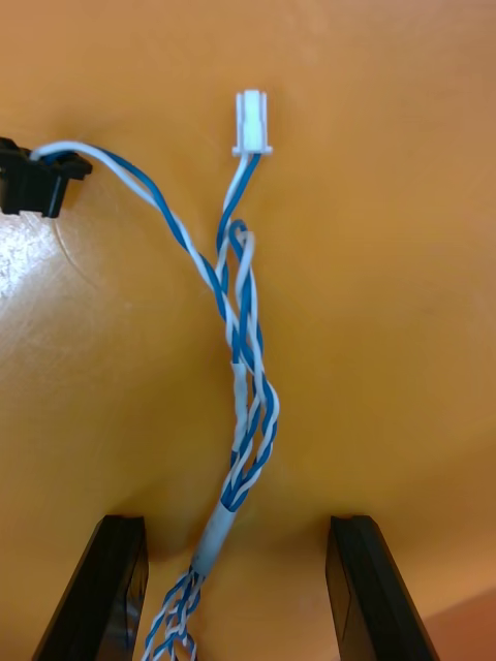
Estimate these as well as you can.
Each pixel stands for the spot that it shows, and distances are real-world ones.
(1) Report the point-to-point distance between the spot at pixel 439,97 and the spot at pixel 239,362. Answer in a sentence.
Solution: The 3D distance between the spot at pixel 439,97 and the spot at pixel 239,362 comes to 56 millimeters.
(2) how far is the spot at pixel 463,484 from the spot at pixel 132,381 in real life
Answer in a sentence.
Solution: Measured point to point, the spot at pixel 132,381 and the spot at pixel 463,484 are 81 millimeters apart.
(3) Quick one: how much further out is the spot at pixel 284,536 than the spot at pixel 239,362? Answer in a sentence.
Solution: The depth offset of the spot at pixel 284,536 relative to the spot at pixel 239,362 is 24 millimeters.
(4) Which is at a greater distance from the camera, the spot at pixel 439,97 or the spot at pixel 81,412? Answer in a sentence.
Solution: Of the two, the spot at pixel 439,97 and the spot at pixel 81,412, the farther is the spot at pixel 81,412.
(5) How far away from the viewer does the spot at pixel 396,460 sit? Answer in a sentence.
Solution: From the lens, the spot at pixel 396,460 is about 94 millimeters away.
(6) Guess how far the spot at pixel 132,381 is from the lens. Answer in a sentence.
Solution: In this image, the depth of the spot at pixel 132,381 is roughly 84 millimeters.
